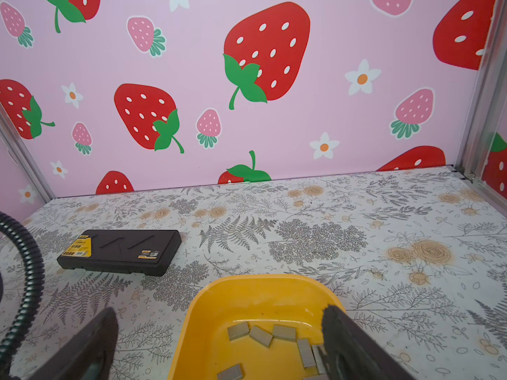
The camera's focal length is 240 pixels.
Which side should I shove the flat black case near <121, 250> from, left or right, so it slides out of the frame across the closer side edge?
right
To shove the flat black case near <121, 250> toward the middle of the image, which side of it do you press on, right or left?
left
